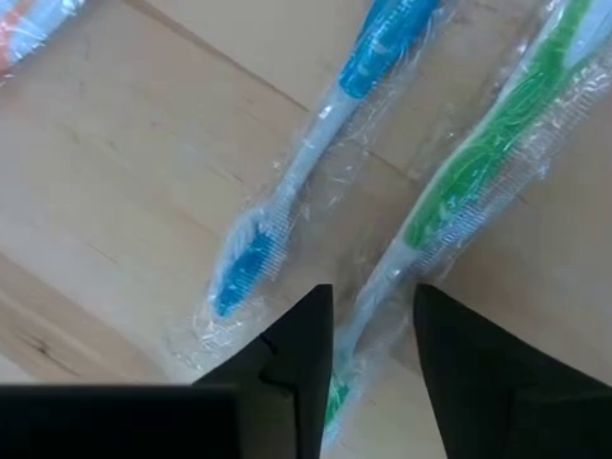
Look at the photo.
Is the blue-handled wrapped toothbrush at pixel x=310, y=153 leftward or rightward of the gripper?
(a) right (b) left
b
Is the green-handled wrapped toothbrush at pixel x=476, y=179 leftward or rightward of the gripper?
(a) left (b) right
b
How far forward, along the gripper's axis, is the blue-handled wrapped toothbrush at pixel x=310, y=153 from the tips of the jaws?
5 millimeters.
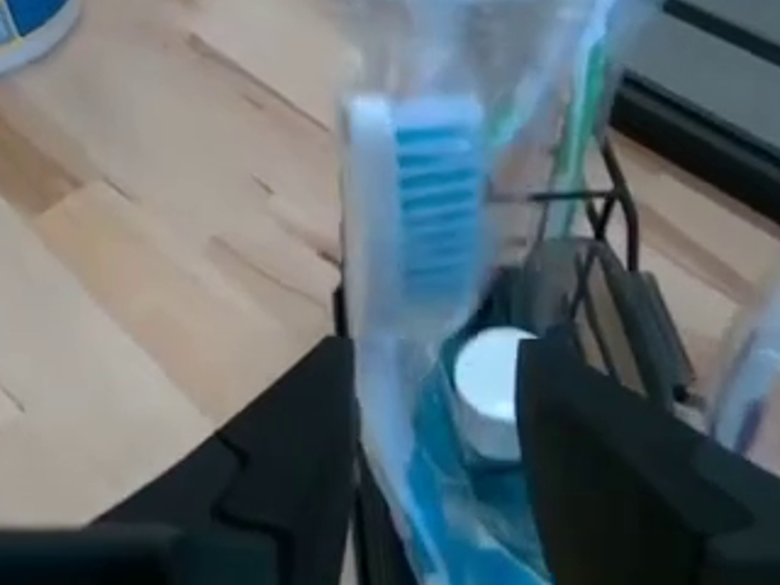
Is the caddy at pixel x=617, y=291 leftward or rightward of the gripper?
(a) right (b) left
a
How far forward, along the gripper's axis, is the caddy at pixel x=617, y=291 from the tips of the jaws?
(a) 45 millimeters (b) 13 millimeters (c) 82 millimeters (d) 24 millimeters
c
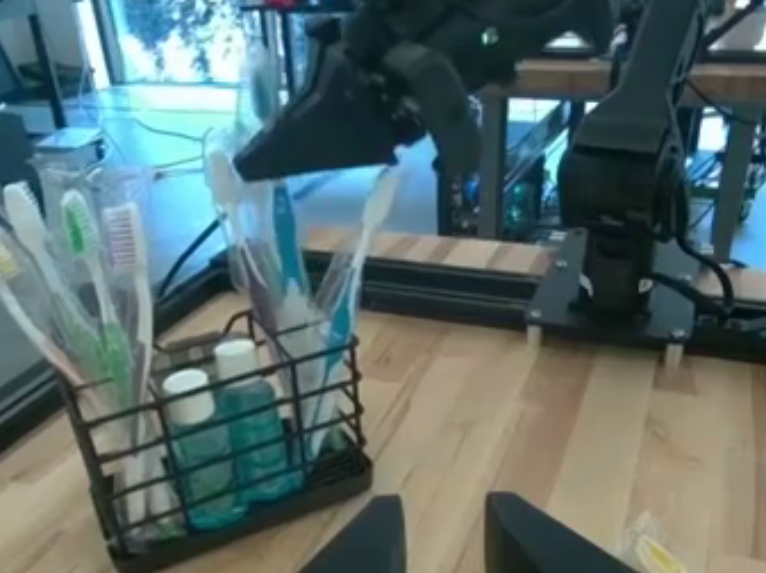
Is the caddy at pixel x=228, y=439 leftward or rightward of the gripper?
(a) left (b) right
a
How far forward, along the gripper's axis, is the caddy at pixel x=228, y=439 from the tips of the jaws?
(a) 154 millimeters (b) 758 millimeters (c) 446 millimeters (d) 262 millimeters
d
